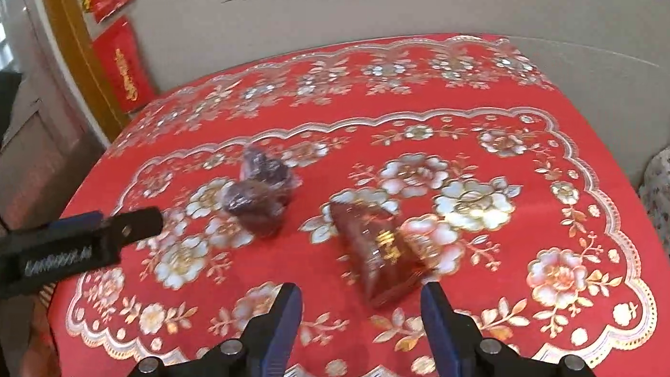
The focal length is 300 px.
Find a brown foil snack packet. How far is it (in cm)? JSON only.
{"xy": [387, 265], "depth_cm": 17.0}
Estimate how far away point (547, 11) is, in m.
0.412
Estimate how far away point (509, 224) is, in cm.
20.1
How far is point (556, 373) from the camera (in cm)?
6.2
